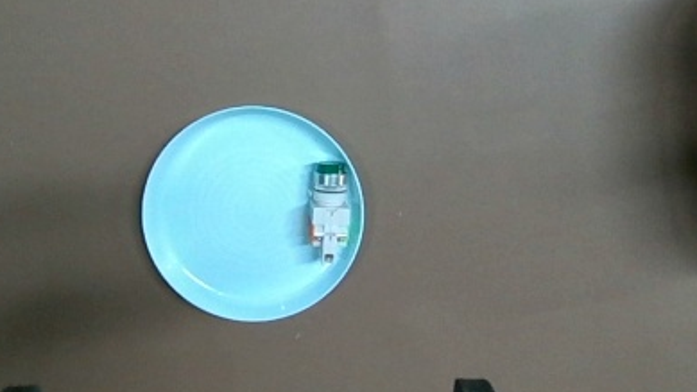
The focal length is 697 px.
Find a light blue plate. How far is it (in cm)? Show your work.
Position in the image: (228, 229)
Endpoints: (140, 214), (364, 214)
Span in the image = 364 − 140 = 224 px
Actual span ≈ 18.7 cm
Distance = focal length × actual span / span in the image = 697 × 18.7 / 224 = 58.2 cm
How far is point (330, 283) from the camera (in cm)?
58.8
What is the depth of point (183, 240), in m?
0.589
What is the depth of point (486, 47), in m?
0.579
